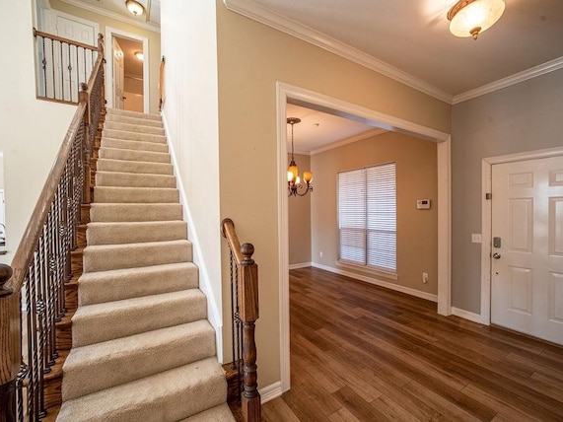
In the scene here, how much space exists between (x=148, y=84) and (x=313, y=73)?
469 centimetres

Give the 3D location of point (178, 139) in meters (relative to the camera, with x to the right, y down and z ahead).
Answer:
(-1.25, -0.88, 3.03)

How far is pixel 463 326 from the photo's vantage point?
9.61 ft

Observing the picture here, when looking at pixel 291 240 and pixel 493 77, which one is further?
pixel 291 240

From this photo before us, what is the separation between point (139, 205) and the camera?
259 centimetres

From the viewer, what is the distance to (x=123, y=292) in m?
1.94

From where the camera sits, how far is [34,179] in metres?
3.41

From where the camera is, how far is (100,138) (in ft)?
11.4

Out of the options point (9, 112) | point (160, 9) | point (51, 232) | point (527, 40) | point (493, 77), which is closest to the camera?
point (51, 232)

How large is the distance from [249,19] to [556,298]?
3918 mm

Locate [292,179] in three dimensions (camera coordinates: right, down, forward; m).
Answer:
(0.18, -0.51, 3.99)

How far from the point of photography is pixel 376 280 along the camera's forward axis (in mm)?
4715

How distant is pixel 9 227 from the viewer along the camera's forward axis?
10.8 feet

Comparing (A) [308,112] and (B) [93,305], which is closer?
(B) [93,305]

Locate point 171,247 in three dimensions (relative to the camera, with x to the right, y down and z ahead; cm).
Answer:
(-103, 35, 232)

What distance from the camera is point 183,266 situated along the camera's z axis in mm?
2213

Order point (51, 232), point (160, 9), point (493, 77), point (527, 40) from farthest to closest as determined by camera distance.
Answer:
1. point (160, 9)
2. point (493, 77)
3. point (527, 40)
4. point (51, 232)

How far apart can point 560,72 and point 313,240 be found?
4.91m

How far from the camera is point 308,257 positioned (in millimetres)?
6336

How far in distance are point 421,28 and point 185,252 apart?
2.83 meters

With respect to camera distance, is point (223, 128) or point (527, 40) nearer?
point (223, 128)

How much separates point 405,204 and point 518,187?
155 centimetres

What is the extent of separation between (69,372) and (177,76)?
3158 millimetres
